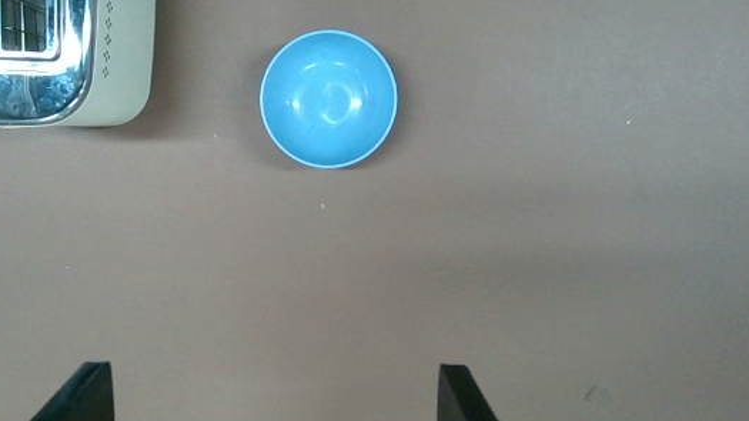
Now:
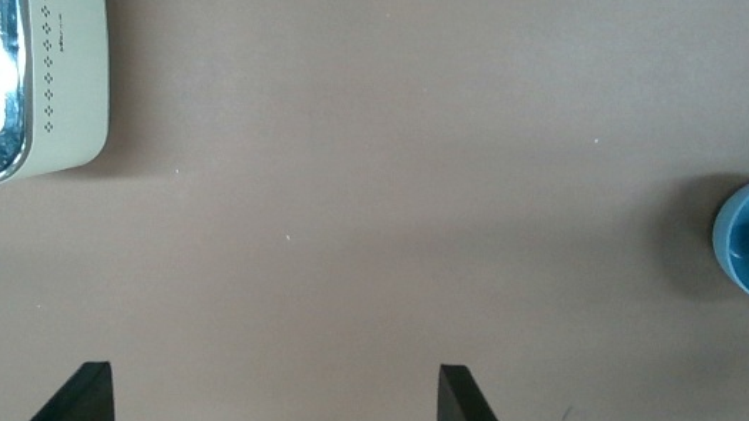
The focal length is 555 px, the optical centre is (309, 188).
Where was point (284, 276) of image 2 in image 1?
[317, 245]
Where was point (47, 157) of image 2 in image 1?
[100, 104]
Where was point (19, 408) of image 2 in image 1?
[39, 371]
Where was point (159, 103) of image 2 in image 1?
[201, 66]
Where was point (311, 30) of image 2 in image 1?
[356, 2]
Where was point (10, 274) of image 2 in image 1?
[39, 233]
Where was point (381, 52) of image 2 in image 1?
[424, 26]
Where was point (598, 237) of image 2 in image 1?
[627, 218]
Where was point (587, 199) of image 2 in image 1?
[617, 179]
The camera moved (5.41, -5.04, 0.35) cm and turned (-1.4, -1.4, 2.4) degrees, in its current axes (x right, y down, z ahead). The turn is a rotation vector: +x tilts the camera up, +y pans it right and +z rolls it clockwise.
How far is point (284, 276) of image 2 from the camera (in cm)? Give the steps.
In image 1: (317, 245)
Lens distortion: small
Corrected for the turn = (317, 245) rotated by (1.4, 1.4, -2.4) degrees = (333, 231)
Shift in x = 333 - 284 = 49 px
Pixels from centre = 333 - 309 = 24 px
Depth = (focal length × move right - pixels from centre × move ahead) / shift = (555 × 5.41 - 24 × 0.35) / 49 = (3002.55 - 8.4) / 49 = 2994.15 / 49 = 61.1 cm
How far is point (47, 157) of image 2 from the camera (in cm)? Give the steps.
In image 1: (100, 104)
Lens distortion: small
Corrected for the turn = (100, 104) rotated by (1.4, 1.4, -2.4) degrees = (111, 99)
Shift in x = 111 - 47 = 64 px
Pixels from centre = 111 - 309 = -198 px
Depth = (focal length × move right - pixels from centre × move ahead) / shift = (555 × 5.41 - (-198) × 0.35) / 64 = (3002.55 - (-69.3)) / 64 = 3071.85 / 64 = 48.0 cm
